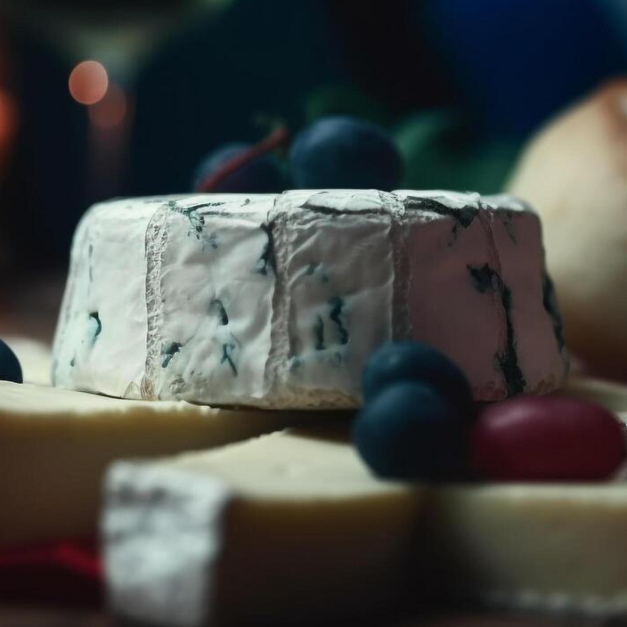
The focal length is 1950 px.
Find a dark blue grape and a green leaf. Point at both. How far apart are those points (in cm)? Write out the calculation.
Dark blue grape: at (346, 155), depth ≈ 42.9 cm
Green leaf: at (451, 153), depth ≈ 55.8 cm
Gap across the image ≈ 3.2 cm
Depth gap = 55.8 − 42.9 = 12.9 cm
Straight-line distance = √(gap across the image² + depth gap²) = √(3.2² + 12.9²) = 13.3 cm
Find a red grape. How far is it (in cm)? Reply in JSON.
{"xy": [547, 441], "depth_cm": 34.8}
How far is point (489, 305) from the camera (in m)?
0.40
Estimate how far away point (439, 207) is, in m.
0.40
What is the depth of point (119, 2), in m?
0.68
